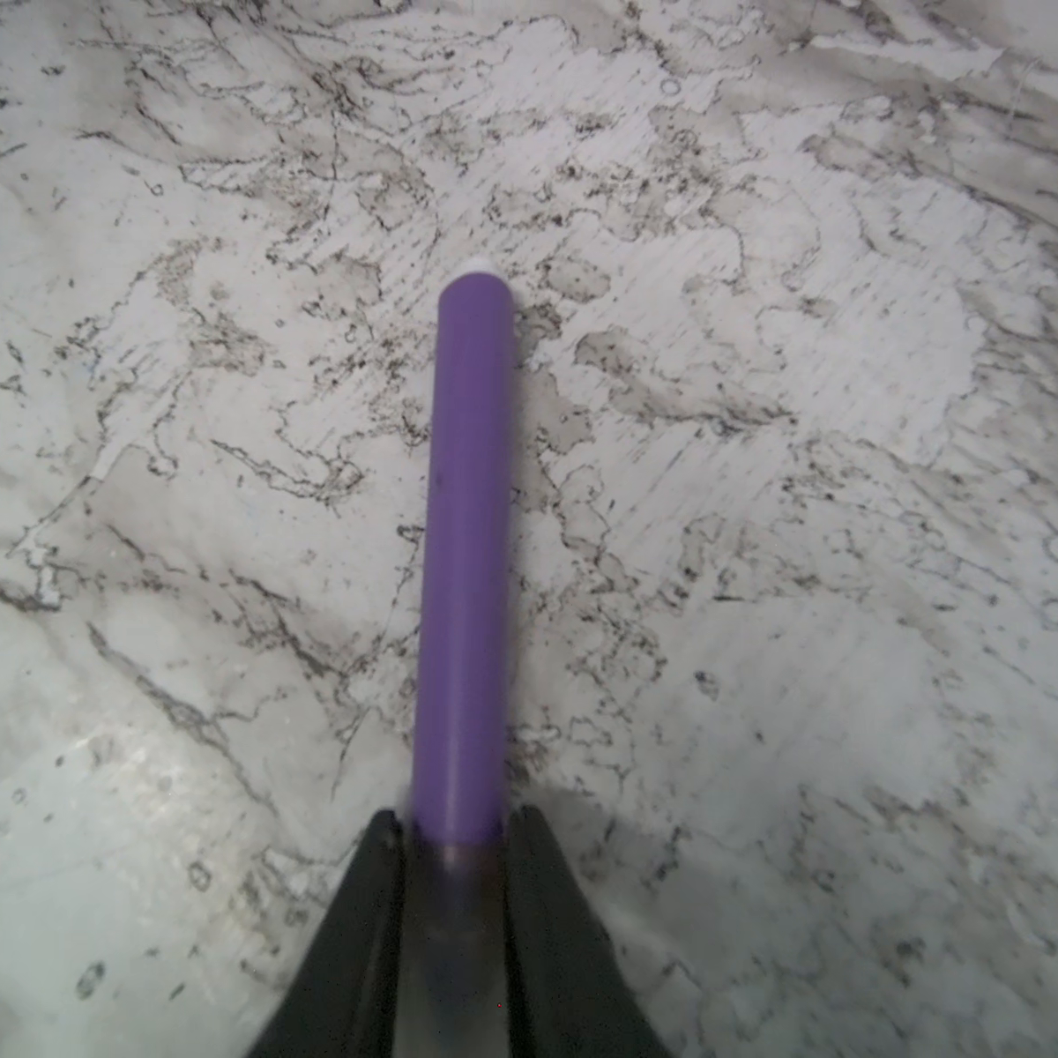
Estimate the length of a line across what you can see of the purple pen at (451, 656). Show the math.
True span ≈ 1.4 cm
Endpoints: (419, 655), (506, 660)
Span in pixels = √((506 − 419)² + (660 − 655)²) = 87 px
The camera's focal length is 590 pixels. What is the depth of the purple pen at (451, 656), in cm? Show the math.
Distance = focal length × true span / span in pixels = 590 × 1.4 / 87 = 9.5 cm
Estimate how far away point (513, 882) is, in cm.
7.7
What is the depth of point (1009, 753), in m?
0.10
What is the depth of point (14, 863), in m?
0.10
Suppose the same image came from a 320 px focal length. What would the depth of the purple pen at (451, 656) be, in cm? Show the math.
Distance = focal length × true span / span in pixels = 320 × 1.4 / 87 = 5.1 cm
